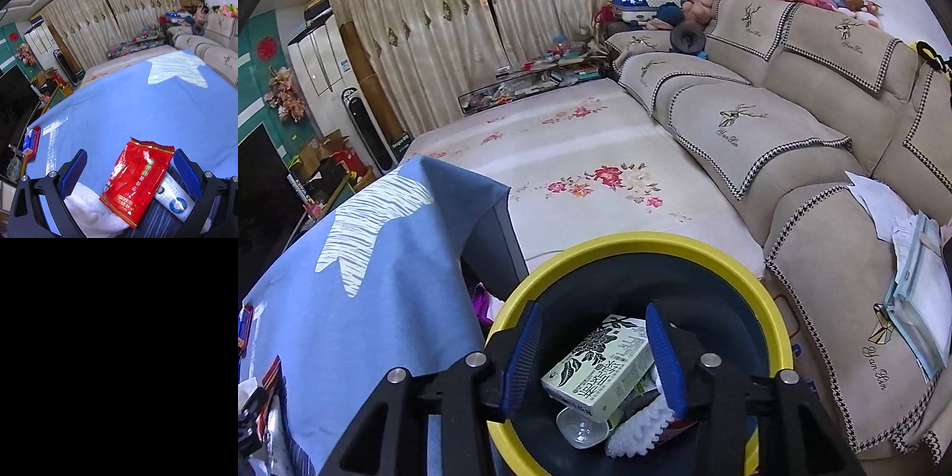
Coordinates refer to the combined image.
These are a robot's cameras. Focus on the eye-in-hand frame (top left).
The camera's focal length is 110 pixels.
Question: The blue worktop at <148, 102> closer than the spot at pixel <156, 204>? True or false?
Answer: False

Question: Quick one: depth of the spot at pixel <100, 89>? Answer in m.
Answer: 0.290 m

Question: closer to camera: the spot at pixel <111, 155> or the spot at pixel <38, 85>?
Answer: The spot at pixel <111, 155>

Question: i need the depth for the spot at pixel <76, 70>
Answer in m.
Answer: 2.338 m

Question: Looking at this photo, what's the depth of the spot at pixel <50, 123>? Answer in m.
Answer: 0.310 m

Question: What distance separates the spot at pixel <51, 101> from the camera? Answer in m.
Answer: 1.600 m

Question: What's the 3D distance the spot at pixel <100, 89> to the blue worktop at <148, 102>? Answer in m.
Answer: 0.139 m

